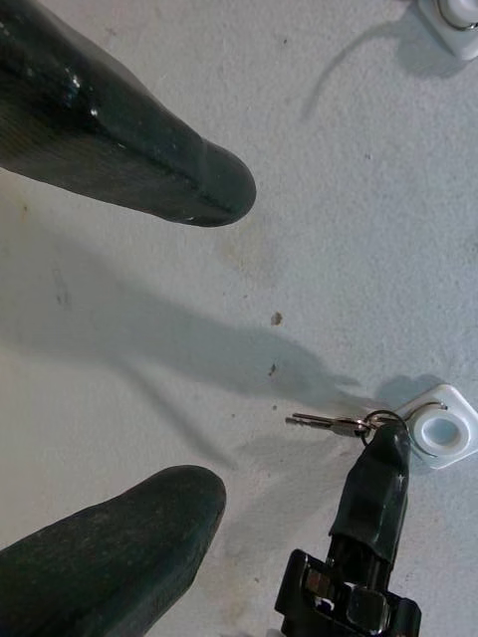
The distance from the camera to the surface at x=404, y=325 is 233 mm.
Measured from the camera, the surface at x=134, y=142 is 60 mm away.
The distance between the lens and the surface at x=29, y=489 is 425 mm.
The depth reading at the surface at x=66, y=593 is 61 mm.
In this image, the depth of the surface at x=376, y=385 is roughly 248 mm.
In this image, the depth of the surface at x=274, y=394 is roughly 281 mm.
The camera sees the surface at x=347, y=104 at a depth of 216 mm.
